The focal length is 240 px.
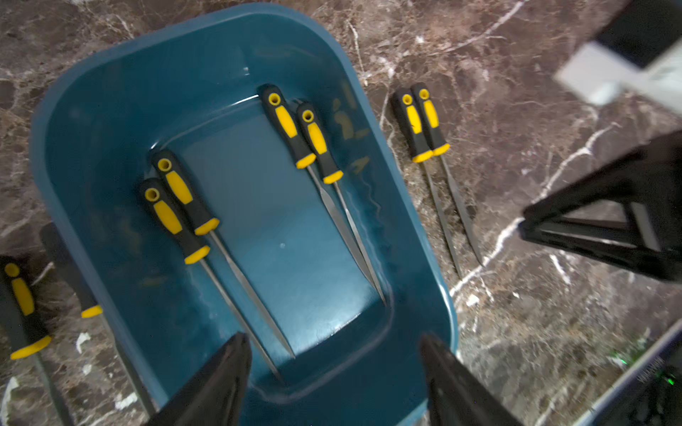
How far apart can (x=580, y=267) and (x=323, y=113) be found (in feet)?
1.062

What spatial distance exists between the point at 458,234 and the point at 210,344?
228mm

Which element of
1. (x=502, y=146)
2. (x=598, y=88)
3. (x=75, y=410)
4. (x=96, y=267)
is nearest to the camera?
(x=96, y=267)

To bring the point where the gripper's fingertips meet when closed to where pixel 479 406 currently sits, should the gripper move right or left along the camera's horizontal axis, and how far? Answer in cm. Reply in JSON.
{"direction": "right", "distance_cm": 3.9}

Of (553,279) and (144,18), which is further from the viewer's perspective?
(553,279)

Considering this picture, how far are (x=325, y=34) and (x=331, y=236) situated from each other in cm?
13.2

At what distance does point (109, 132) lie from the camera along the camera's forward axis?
0.458ft

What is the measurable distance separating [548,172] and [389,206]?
21.9cm

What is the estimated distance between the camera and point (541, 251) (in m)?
0.254

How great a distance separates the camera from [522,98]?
25.0cm

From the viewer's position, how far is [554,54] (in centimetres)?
26.0

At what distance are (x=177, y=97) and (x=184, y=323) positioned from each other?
0.456 feet

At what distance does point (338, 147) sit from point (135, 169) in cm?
14.2

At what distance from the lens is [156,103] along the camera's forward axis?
0.499 feet

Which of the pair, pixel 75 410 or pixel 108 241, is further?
pixel 75 410

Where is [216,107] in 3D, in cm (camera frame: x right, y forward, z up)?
(-8.8, 18.1, 7.4)

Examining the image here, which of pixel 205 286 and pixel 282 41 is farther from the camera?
pixel 205 286

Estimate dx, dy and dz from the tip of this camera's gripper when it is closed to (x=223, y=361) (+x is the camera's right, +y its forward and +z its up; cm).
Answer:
(-3.5, -1.9, 0.6)

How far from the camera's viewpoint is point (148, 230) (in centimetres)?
15.8

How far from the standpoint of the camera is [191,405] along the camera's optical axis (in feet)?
0.199

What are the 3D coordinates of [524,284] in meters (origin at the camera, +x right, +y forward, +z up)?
(0.200, 0.249, -0.071)

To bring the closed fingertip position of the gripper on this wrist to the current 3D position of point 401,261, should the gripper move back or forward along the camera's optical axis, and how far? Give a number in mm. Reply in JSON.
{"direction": "forward", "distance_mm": 87}

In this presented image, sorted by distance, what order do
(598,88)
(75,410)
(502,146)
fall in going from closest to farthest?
(598,88) → (75,410) → (502,146)

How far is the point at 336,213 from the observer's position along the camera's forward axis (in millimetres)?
200

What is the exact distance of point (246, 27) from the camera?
0.443ft

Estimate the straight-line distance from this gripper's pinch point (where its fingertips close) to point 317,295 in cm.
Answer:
10.6

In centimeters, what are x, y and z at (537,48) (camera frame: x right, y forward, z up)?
(21.9, 25.5, 16.4)
